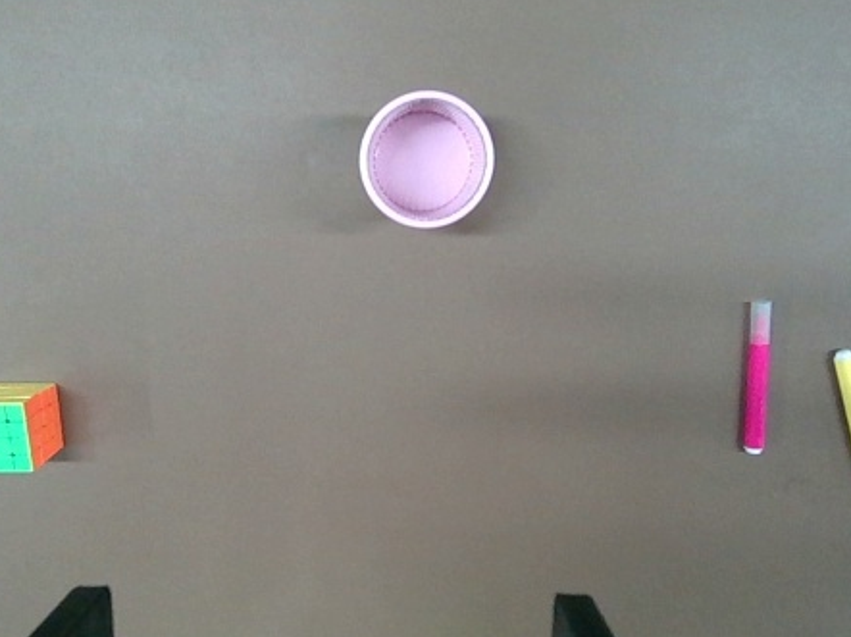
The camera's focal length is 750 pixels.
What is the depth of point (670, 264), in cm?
60.9
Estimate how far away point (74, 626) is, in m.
0.13
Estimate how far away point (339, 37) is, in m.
0.57
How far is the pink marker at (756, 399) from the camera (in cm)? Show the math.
Physical size ≈ 13.0 cm
Edge pixels: (754, 453), (760, 301)
Size in the image = √((760 − 754)² + (453 − 301)²) = 152 px
Depth = focal length × physical size ÷ size in the image = 750 × 13.0 ÷ 152 = 64.1 cm
